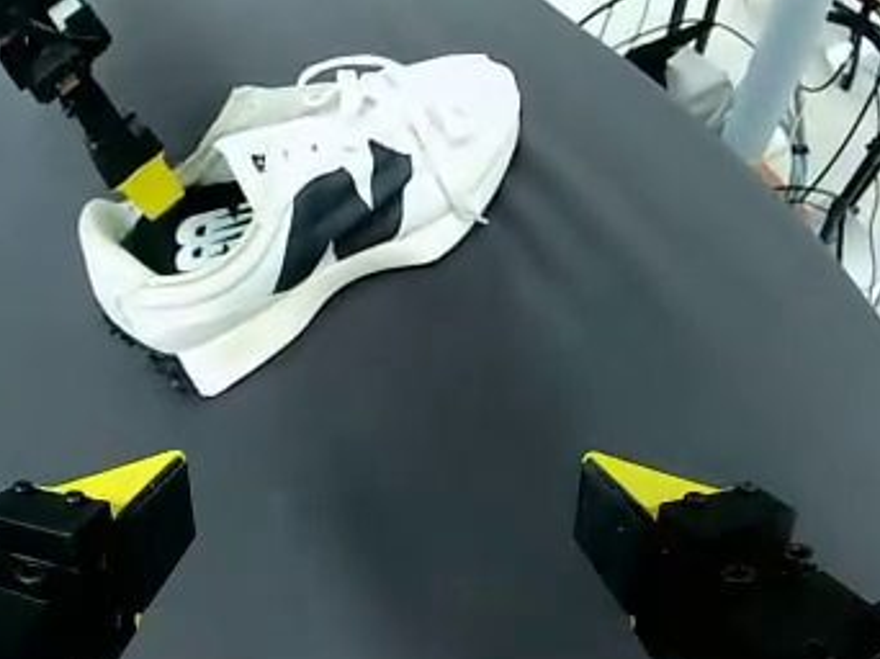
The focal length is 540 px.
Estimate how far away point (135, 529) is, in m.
0.080
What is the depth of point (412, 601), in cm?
22.5
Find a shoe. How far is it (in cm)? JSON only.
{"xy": [335, 181], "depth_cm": 26.5}
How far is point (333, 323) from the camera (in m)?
0.313
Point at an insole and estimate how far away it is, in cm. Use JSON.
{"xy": [176, 243], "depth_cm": 27.0}
